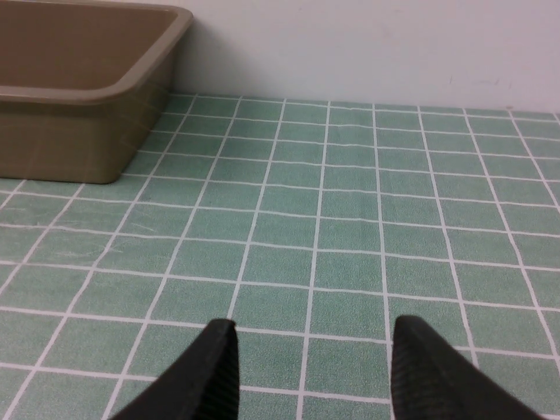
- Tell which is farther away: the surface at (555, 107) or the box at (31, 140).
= surface at (555, 107)
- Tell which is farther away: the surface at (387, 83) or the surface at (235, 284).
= surface at (387, 83)
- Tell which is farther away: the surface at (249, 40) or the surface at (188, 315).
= surface at (249, 40)
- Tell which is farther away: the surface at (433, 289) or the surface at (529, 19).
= surface at (529, 19)
